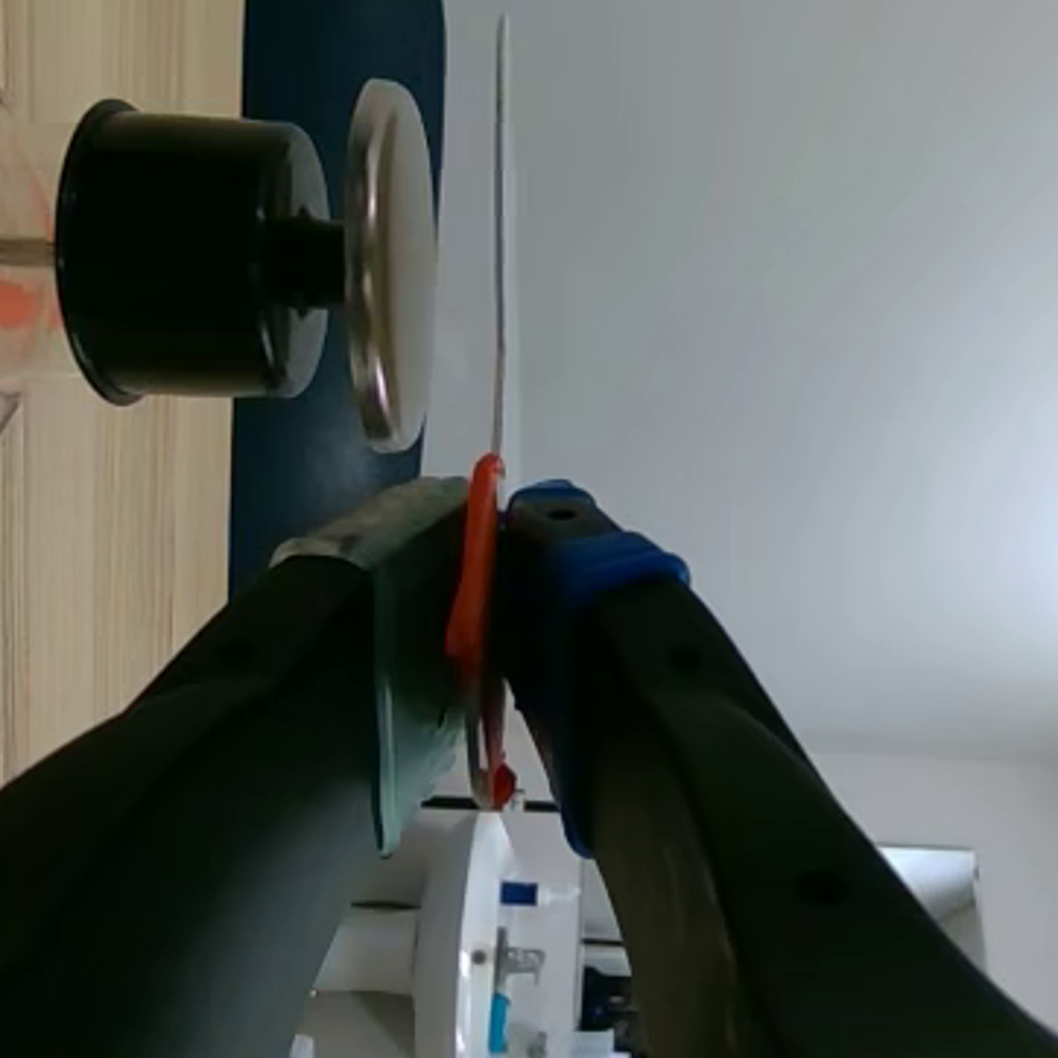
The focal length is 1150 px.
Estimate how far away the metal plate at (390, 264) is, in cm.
13.9
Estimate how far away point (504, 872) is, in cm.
232.9
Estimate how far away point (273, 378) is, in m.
0.145
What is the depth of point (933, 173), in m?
1.196
